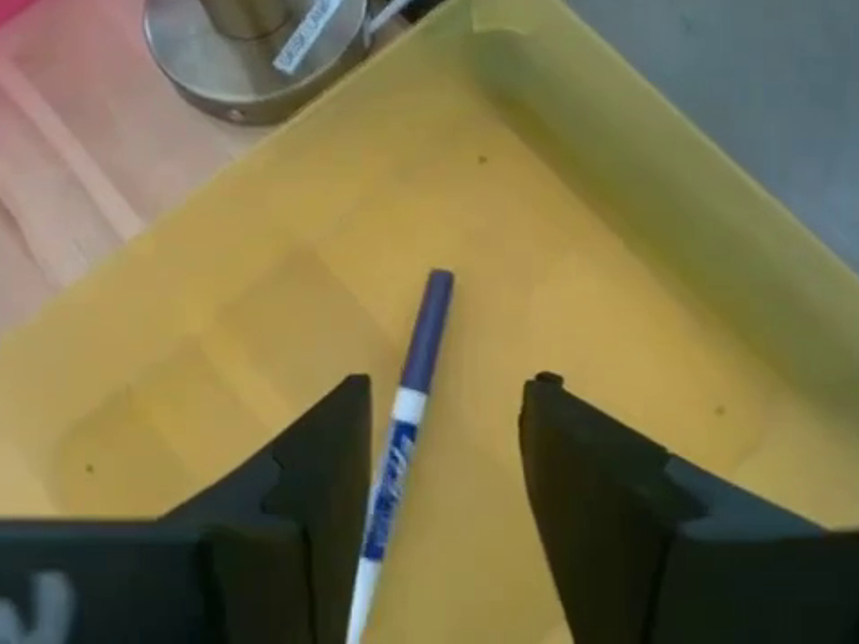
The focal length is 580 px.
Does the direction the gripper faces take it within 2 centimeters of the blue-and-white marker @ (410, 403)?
no
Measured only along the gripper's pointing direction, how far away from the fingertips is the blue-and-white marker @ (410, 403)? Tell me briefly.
About 9.5 centimeters, forward only.
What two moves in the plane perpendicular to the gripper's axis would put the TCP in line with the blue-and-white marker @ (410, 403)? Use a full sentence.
It's 0.4 centimeters to the left and 4.8 centimeters down in the gripper's frame.
